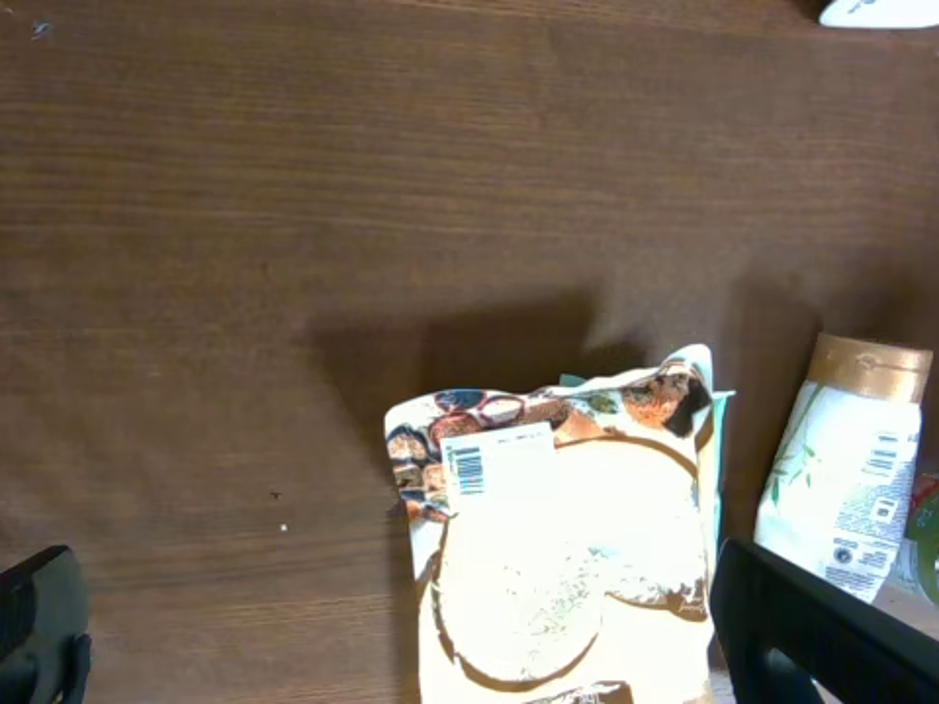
> Which lateral side of the gold cap at 863,368, as seen in the photo, are the fingertips on?
a: right
b: left
b
> relative to the gold cap at 863,368, is the small barcode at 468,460 left or right in the picture?
a: left
b: right
a
